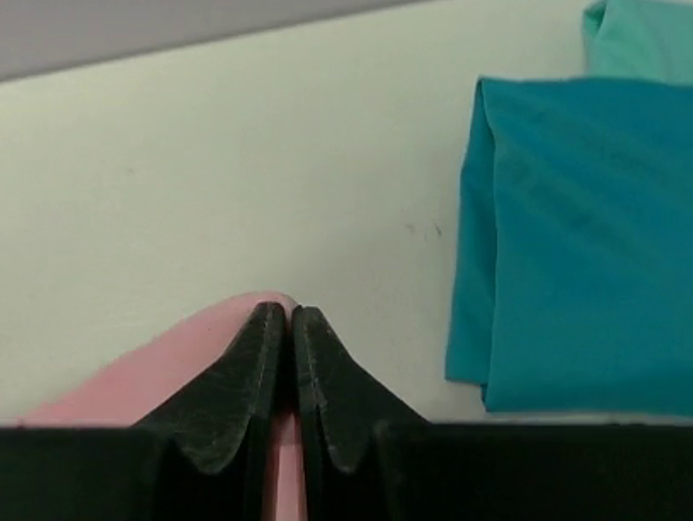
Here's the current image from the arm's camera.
Estimate the real-world distance between point (159, 288) and point (475, 118). No need to be exact.

about 21 centimetres

Is point (137, 251) less than 80 centimetres out from the lens? Answer yes or no.

yes

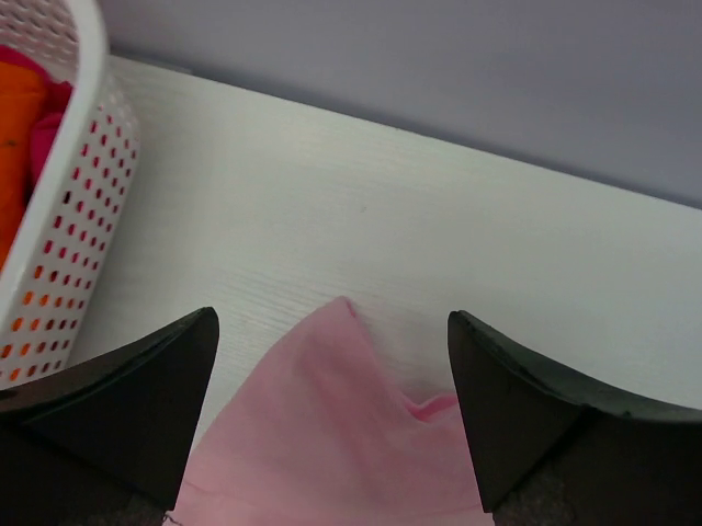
Estimate the real-world distance between point (352, 45) and point (674, 379). No need to be exact.

about 25 centimetres

Is point (562, 420) less than 10 centimetres out from the lens? Answer yes or no.

yes

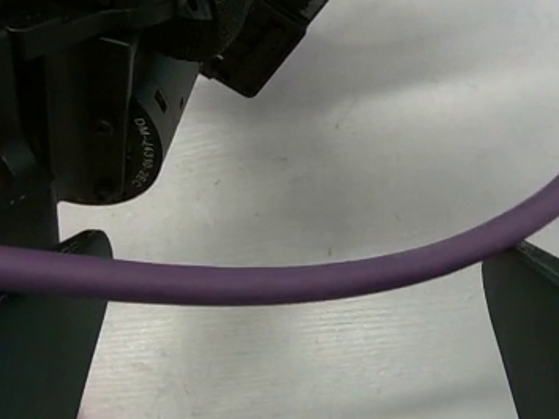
Estimate the real-world distance between point (212, 133) and point (32, 304). No need to be exact.

about 24 centimetres

Is point (476, 10) less than 74 centimetres out from the lens? Answer yes or no.

yes

